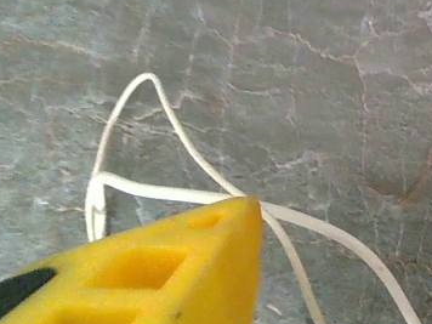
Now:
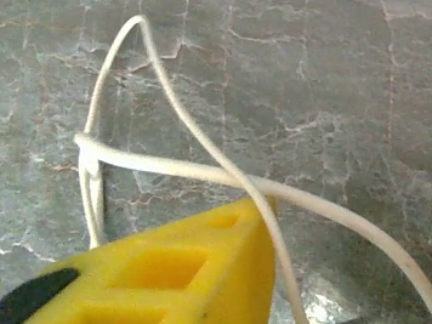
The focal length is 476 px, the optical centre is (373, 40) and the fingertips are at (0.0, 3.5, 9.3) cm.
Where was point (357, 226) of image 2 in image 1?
[341, 238]
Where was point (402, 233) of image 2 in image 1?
[374, 248]
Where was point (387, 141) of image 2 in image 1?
[361, 172]
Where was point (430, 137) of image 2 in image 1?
[395, 168]
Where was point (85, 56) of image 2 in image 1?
[93, 108]
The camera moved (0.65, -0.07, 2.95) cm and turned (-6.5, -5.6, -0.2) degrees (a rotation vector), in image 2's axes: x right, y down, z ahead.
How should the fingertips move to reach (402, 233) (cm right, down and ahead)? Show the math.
Same point in image 1: (374, 248)
Lens distortion: small
Corrected for the turn = (374, 248) rotated by (6.5, 5.6, 0.2) degrees = (419, 187)
Shift in y = 187 − 233 = -46 px
Pixels from centre = 187 − 40 = 147 px
Depth = (focal length × move down − pixels from centre × move ahead) ÷ shift = (476 × (-0.07) − 147 × 2.95) ÷ (-46) = (-33.32 − 433.65) ÷ (-46) = -466.97 ÷ (-46) = 10.2 cm
Right of the camera = (x − centre x) × depth ÷ focal length = (402 − 373) × 10.2 ÷ 476 = 0.6 cm
Down from the camera = (y − centre y) × depth ÷ focal length = (233 − 40) × 10.2 ÷ 476 = 4.1 cm
Offset = (right, down, depth) − fingertips = (0.6, 4.1, 10.2) − (0.0, 3.5, 9.3) = (0.6, 0.6, 0.9) cm
Would closing now pinch that exact spot? maybe
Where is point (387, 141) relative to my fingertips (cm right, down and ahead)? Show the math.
Same point in image 1: (361, 172)
Lens distortion: small
Corrected for the turn = (361, 172) rotated by (6.5, 5.6, 0.2) degrees = (407, 116)
Shift in y = 116 − 141 = -25 px
Pixels from centre = 116 − 40 = 76 px
Depth = (focal length × move down − pixels from centre × move ahead) ÷ shift = (476 × (-0.07) − 76 × 2.95) ÷ (-25) = (-33.32 − 224.2) ÷ (-25) = -257.52 ÷ (-25) = 10.3 cm
Right of the camera = (x − centre x) × depth ÷ focal length = (387 − 373) × 10.3 ÷ 476 = 0.3 cm
Down from the camera = (y − centre y) × depth ÷ focal length = (141 − 40) × 10.3 ÷ 476 = 2.2 cm
Offset = (right, down, depth) − fingertips = (0.3, 2.2, 10.3) − (0.0, 3.5, 9.3) = (0.3, -1.3, 1.0) cm
Would closing now pinch that exact spot? maybe
